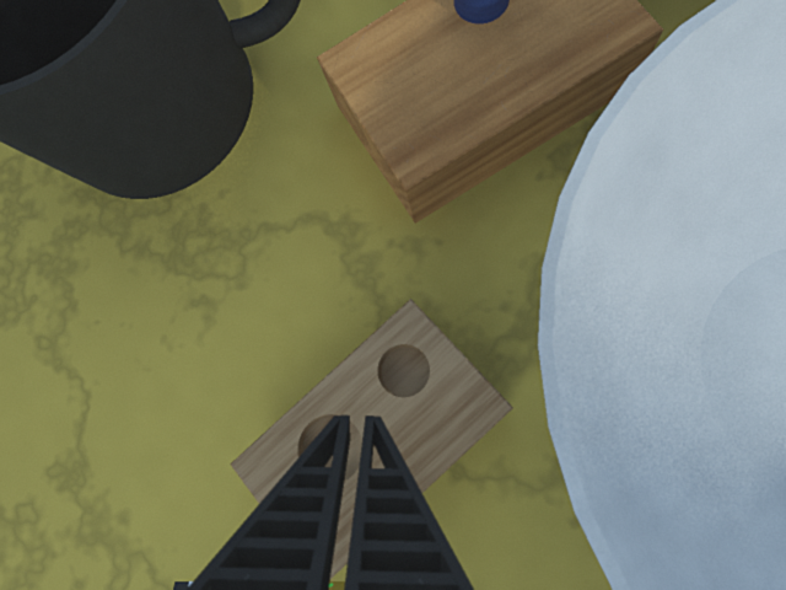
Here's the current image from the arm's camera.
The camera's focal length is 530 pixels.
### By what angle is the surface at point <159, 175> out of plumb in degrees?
4

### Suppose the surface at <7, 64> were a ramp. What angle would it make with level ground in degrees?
87

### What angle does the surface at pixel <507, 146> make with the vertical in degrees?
0

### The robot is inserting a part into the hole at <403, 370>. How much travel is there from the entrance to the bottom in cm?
0.8

